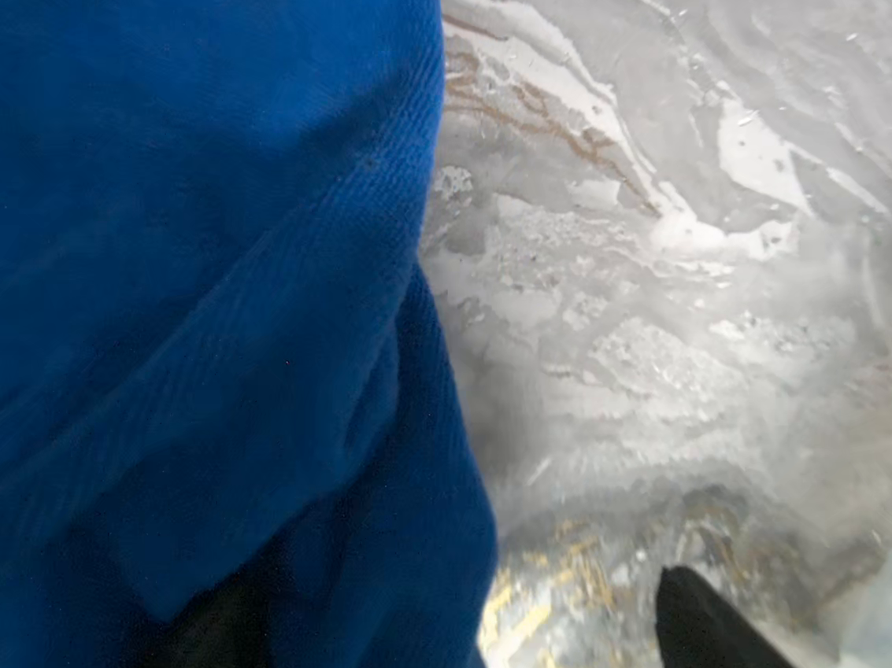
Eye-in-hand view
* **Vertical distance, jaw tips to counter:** 24 millimeters.
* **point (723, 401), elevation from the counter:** 0 millimeters.
